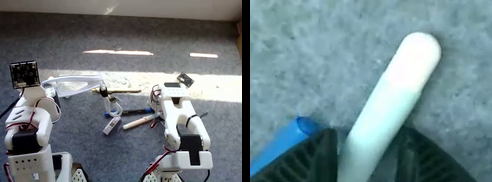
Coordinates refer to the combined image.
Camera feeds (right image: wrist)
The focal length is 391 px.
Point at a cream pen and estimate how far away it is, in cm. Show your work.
Location: (394, 85)
Opposite edges: (345, 142), (378, 161)
Span in pixels = sqrt((378 - 345)^2 + (161 - 142)^2) = 38 px
Real span: about 1.1 cm
Distance = focal length * real span / span in pixels = 391 * 1.1 / 38 = 11.3 cm
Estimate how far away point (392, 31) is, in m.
0.110
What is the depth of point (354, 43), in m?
0.112
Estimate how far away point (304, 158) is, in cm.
10.7
